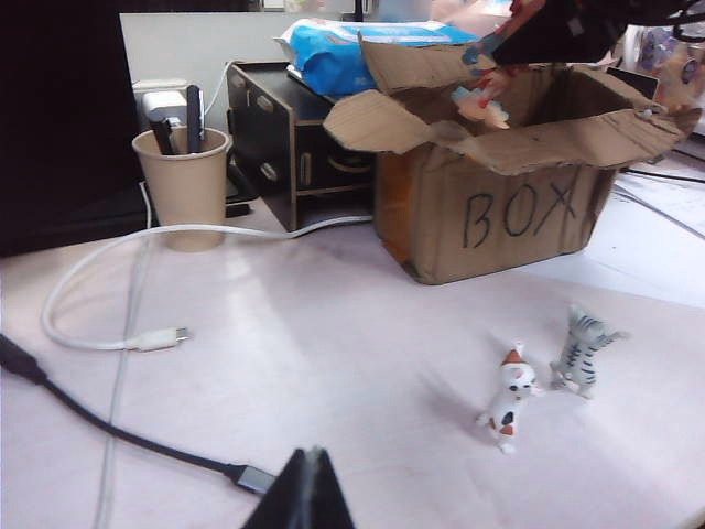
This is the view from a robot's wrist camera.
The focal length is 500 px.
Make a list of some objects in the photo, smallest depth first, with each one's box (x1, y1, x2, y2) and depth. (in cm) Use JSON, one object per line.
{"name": "white cat figurine", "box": [477, 342, 540, 454], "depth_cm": 26.5}
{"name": "black USB cable", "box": [0, 334, 275, 495], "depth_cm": 30.5}
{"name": "gray striped cat figurine", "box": [551, 305, 629, 399], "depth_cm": 30.5}
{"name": "white USB cable", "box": [41, 216, 371, 352], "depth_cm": 33.5}
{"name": "black pen", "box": [149, 116, 177, 155], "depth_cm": 37.0}
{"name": "black monitor", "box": [0, 0, 144, 256], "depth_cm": 37.6}
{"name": "cardboard box", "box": [324, 43, 699, 283], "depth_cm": 38.0}
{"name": "brown paper cup", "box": [132, 127, 231, 251], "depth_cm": 40.9}
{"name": "black pen", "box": [186, 85, 204, 153], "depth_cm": 43.5}
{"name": "blue wet wipes pack", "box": [276, 19, 477, 96], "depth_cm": 44.8}
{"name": "white power adapter", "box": [132, 78, 188, 130], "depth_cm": 53.3}

